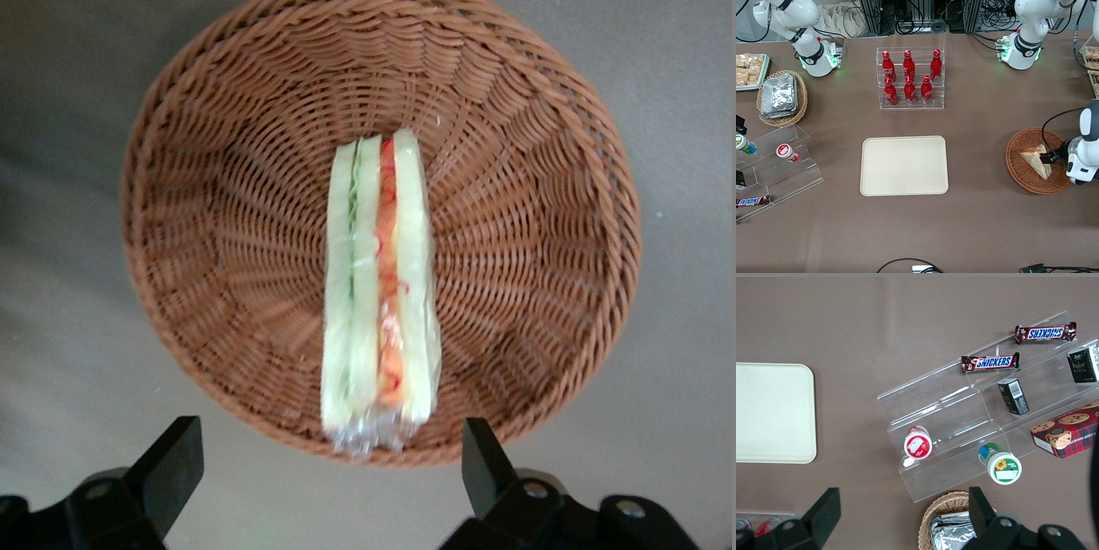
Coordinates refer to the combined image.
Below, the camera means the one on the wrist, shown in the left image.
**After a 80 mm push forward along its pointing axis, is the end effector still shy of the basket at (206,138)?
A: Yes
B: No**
A

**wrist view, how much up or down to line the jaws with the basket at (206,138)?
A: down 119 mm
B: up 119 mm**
B

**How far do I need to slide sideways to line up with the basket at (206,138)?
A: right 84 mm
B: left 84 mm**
B

